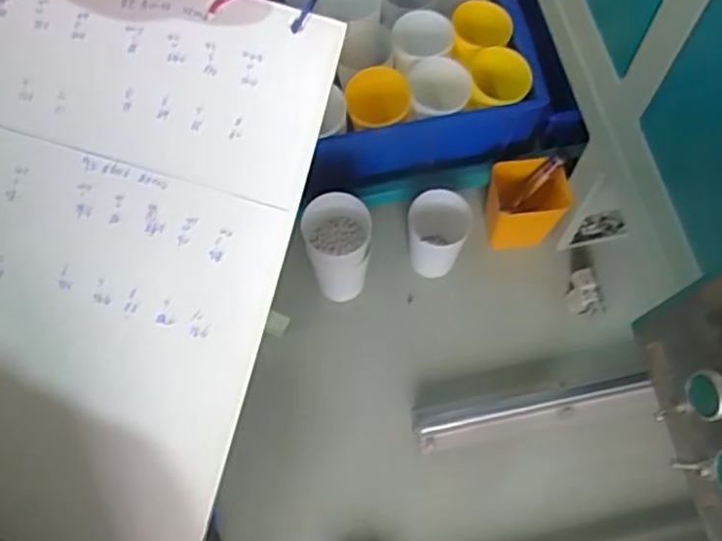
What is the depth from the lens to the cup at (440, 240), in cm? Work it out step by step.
Edge pixels: (438, 188), (438, 279)
True size parallel to the image plane ~ 9.8 cm
Size in pixels = 279 - 188 = 91 px
Focal length ~ 720 px
Distance from the camera = focal length * true size / size in pixels = 720 * 9.8 / 91 = 77.5 cm
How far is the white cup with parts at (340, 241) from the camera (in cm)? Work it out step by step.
Edge pixels: (336, 193), (336, 303)
True size parallel to the image plane ~ 11.2 cm
Size in pixels = 303 - 193 = 110 px
Distance from the camera = focal length * true size / size in pixels = 720 * 11.2 / 110 = 73.3 cm
